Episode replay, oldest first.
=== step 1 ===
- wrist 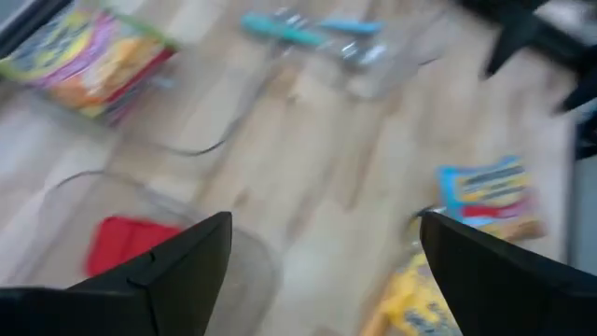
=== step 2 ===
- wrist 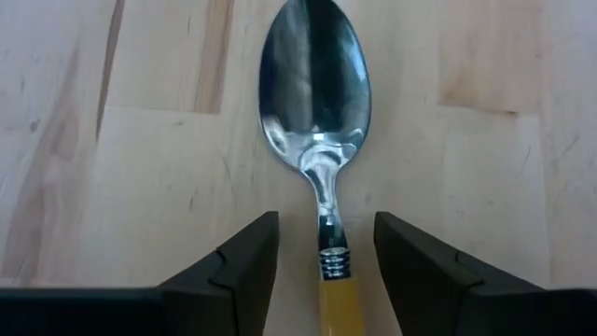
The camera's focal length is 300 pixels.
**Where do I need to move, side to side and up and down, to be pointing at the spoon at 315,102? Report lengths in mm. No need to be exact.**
Adjust 5 millimeters left and 42 millimeters up.

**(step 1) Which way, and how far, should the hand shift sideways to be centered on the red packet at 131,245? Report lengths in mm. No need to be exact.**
Roughly 137 millimeters left.

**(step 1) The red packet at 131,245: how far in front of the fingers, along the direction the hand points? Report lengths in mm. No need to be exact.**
Around 95 millimeters forward.

